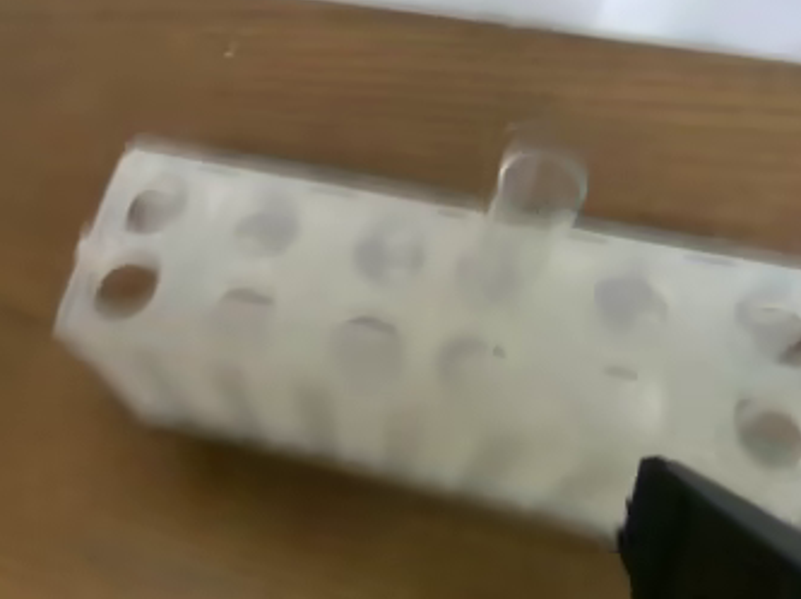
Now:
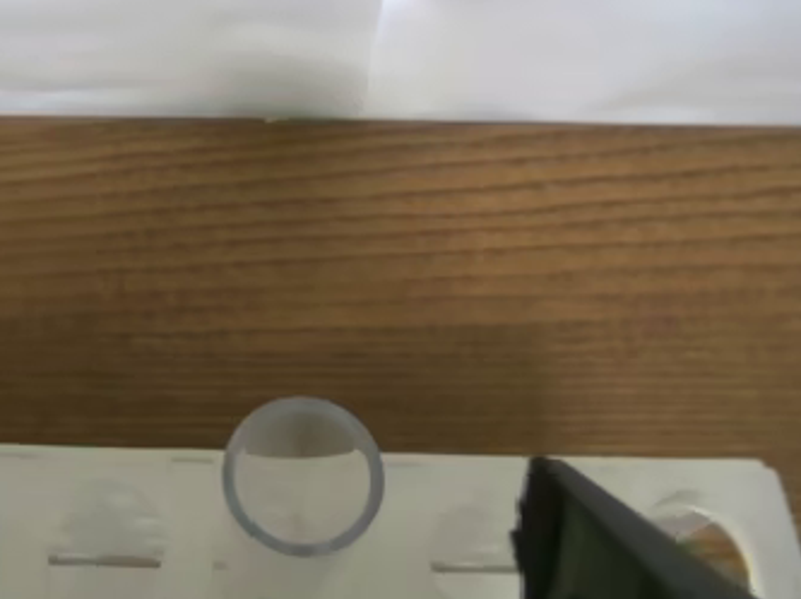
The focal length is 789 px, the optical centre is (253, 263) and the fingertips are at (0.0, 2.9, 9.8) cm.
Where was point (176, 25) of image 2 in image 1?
out of view
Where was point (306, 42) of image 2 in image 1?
out of view
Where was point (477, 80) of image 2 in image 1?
[700, 13]
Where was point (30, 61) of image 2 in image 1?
out of view
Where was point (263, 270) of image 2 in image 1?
[484, 141]
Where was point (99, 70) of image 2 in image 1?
out of view
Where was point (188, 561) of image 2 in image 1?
[440, 265]
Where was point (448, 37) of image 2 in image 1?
out of view
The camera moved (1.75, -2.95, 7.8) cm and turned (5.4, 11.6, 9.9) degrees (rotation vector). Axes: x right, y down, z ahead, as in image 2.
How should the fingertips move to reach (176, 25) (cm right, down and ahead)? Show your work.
Same point in image 1: out of view, so can't triangulate
Depth: about 24.7 cm
Right of the camera = (x - centre x) * depth / focal length = (176 - 253) * 24.7 / 789 = -2.4 cm
Down from the camera = (y - centre y) * depth / focal length = (25 - 263) * 24.7 / 789 = -7.5 cm
From the fingertips = (right, down, depth) - fingertips = (-2.4, -7.5, 24.7) - (0.0, 2.9, 9.8) = (-2.4, -10.4, 14.9) cm
Between the fingers? no
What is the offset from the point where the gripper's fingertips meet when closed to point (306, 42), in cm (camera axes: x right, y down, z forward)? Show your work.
Same point in image 1: out of view, so can't triangulate
Depth: about 25.0 cm
Right of the camera = (x - centre x) * depth / focal length = (306 - 253) * 25.0 / 789 = 1.7 cm
Down from the camera = (y - centre y) * depth / focal length = (42 - 263) * 25.0 / 789 = -7.0 cm
From the fingertips = (right, down, depth) - fingertips = (1.7, -7.0, 25.0) - (0.0, 2.9, 9.8) = (1.7, -9.9, 15.2) cm
Between the fingers? no
